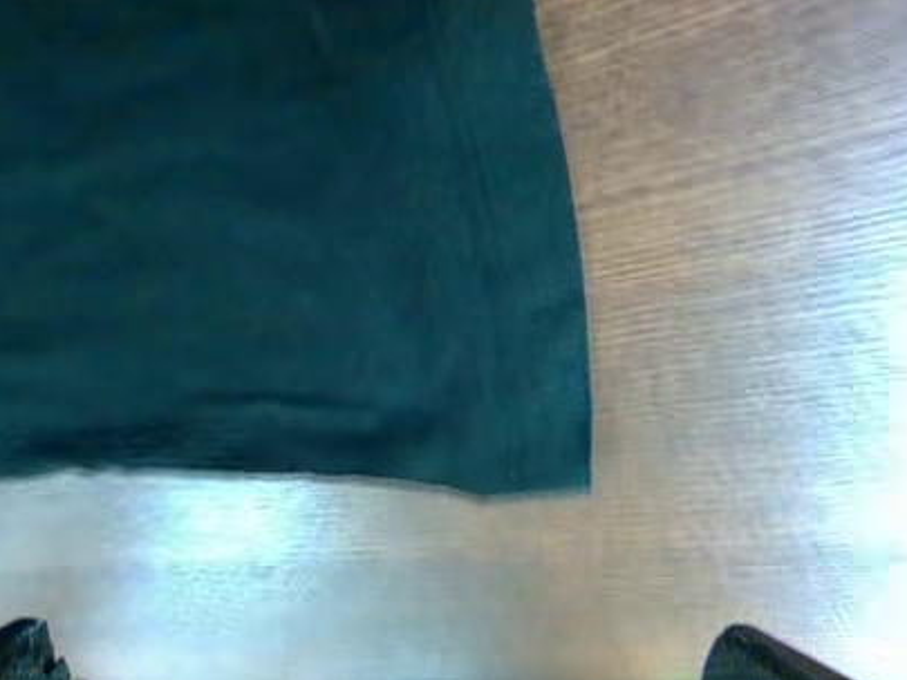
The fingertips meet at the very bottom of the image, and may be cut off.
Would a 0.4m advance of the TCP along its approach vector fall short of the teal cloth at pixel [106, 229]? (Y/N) N
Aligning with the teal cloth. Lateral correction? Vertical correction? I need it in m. Left: 0.084m and up: 0.025m
